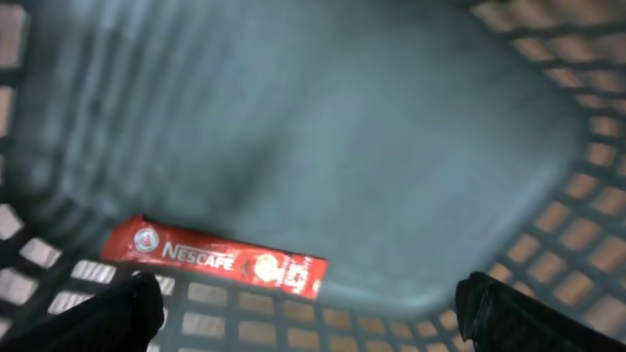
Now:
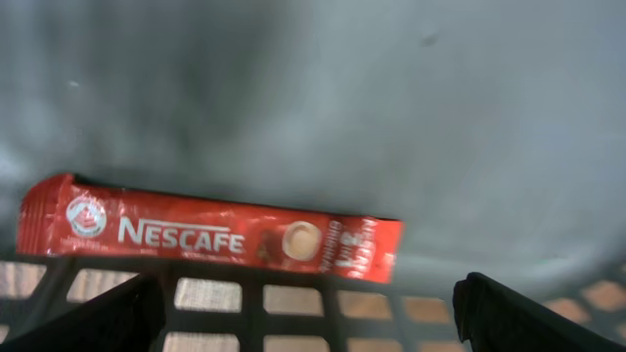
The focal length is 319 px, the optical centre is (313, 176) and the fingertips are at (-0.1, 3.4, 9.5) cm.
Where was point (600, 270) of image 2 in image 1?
[447, 303]
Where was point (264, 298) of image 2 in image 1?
[240, 300]
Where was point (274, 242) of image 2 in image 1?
[250, 265]
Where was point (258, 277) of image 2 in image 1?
[238, 286]
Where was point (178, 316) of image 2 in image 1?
[189, 303]
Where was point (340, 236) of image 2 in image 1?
[290, 265]
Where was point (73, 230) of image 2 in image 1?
[137, 247]
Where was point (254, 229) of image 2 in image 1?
[240, 256]
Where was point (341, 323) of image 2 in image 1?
[284, 321]
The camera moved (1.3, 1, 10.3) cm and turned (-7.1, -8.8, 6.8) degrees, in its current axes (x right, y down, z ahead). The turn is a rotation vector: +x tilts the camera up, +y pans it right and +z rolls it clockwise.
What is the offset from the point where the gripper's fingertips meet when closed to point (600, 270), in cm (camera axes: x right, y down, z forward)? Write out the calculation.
Same point in image 1: (447, 303)
Lens distortion: small
Corrected for the turn = (447, 303) rotated by (7.1, 8.8, -6.8) degrees = (515, 248)
Disparity in x = 515 - 600 = -85 px
Pixels from centre = 515 - 313 = 202 px
Depth = (focal length * move right - pixels from centre * move ahead) / disparity = (319 * 1.3 - 202 * 10.3) / (-85) = (414.7 - 2080.6) / (-85) = -1665.9 / (-85) = 19.6 cm
Right of the camera: about 17.9 cm
Down from the camera: about 5.8 cm
From the fingertips = (right, down, depth) - fingertips = (17.9, 5.8, 19.6) - (-0.1, 3.4, 9.5) = (18.0, 2.4, 10.1) cm
If I closed now, would that point be between the fingertips? no
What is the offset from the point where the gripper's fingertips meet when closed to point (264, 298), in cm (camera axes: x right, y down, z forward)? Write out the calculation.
Same point in image 1: (240, 300)
Lens distortion: small
Corrected for the turn = (240, 300) rotated by (7.1, 8.8, -6.8) degrees = (304, 259)
Disparity in x = 304 - 264 = 40 px
Pixels from centre = 304 - 313 = -9 px
Depth = (focal length * move right - pixels from centre * move ahead) / disparity = (319 * 1.3 - (-9) * 10.3) / 40 = (414.7 - (-92.7)) / 40 = 507.4 / 40 = 12.7 cm
Right of the camera = (x - centre x) * depth / focal length = (264 - 313) * 12.7 / 319 = -2.0 cm
Down from the camera = (y - centre y) * depth / focal length = (298 - 176) * 12.7 / 319 = 4.9 cm
From the fingertips = (right, down, depth) - fingertips = (-2.0, 4.9, 12.7) - (-0.1, 3.4, 9.5) = (-1.9, 1.5, 3.2) cm
If I closed now, would that point be between the fingertips? no
